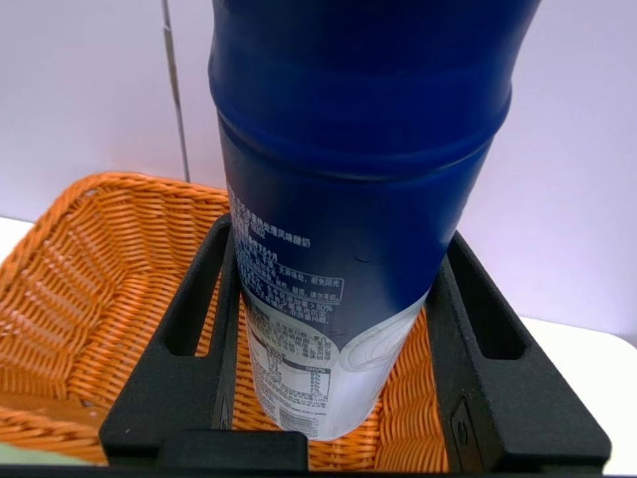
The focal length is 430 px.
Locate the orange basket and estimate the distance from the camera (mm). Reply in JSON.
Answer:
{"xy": [60, 299], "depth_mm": 290}

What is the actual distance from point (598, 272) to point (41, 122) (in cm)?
44.2

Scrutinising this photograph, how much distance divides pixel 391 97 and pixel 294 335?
7.2cm

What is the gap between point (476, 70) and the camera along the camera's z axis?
67mm

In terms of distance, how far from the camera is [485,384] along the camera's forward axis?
9.2cm

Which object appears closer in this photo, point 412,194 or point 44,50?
point 412,194

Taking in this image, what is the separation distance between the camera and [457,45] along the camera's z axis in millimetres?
63

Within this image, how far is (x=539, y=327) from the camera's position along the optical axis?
39.2cm

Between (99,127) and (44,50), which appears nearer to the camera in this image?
(44,50)

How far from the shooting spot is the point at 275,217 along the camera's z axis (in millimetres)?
89

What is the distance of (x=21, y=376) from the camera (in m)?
0.251

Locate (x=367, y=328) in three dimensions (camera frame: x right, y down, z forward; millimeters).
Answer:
(13, 24, 115)

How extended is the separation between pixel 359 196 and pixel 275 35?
1.20 inches

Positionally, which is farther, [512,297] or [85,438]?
[512,297]

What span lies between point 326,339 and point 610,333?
38.5 cm

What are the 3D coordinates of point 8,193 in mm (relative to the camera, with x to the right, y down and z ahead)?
(-281, -41, 370)

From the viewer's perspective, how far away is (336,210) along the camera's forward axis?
0.083 metres

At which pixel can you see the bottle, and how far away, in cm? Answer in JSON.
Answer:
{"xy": [352, 200], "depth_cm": 8.0}

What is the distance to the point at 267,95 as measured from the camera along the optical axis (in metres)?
0.072
